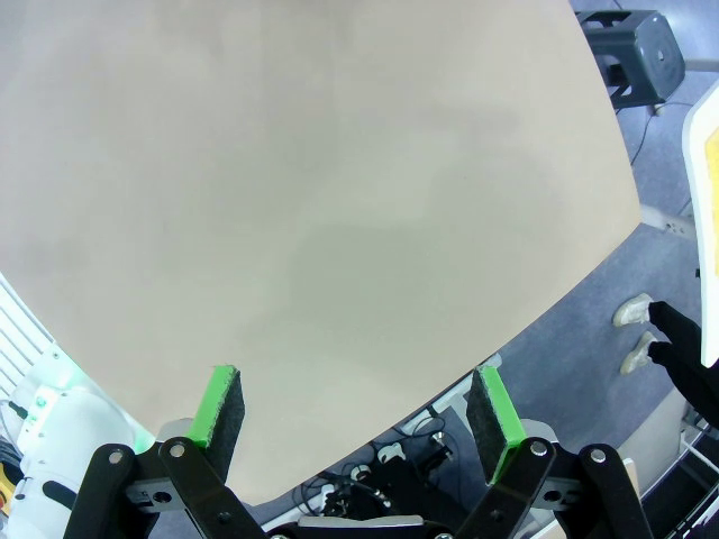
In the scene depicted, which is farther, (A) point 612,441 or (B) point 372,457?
(A) point 612,441

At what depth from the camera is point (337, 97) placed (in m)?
0.297

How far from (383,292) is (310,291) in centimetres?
6.6

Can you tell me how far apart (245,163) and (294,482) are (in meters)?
0.340

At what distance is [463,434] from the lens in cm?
171.0

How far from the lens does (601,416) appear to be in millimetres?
1989

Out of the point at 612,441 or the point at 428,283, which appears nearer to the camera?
the point at 428,283

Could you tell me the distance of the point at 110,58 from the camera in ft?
0.781

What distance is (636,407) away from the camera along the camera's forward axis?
2.097m

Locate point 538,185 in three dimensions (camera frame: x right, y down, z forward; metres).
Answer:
(0.175, -0.091, 0.371)

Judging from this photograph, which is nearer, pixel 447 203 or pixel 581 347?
pixel 447 203

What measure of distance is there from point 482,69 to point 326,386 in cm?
32.9

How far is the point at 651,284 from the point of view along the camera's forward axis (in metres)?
1.753

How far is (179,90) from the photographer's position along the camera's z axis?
264 mm

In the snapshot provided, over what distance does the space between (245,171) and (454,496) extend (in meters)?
1.976

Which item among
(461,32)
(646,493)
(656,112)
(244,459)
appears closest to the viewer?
(461,32)

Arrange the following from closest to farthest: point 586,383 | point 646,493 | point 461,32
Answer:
point 461,32 < point 586,383 < point 646,493

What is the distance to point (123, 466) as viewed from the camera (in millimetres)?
80

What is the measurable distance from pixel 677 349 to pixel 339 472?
1.618 m

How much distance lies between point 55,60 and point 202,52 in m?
0.129

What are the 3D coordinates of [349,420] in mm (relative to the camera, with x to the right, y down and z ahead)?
(-13, 148, 404)

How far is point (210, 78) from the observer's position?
0.877 ft

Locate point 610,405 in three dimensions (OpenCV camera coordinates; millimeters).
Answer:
(1449, 748, 1983)
